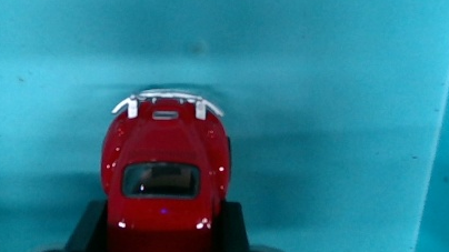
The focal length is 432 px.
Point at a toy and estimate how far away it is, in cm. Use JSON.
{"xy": [164, 176], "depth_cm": 13.8}
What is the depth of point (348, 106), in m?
0.181
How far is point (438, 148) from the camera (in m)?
0.188
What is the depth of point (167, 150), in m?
0.141
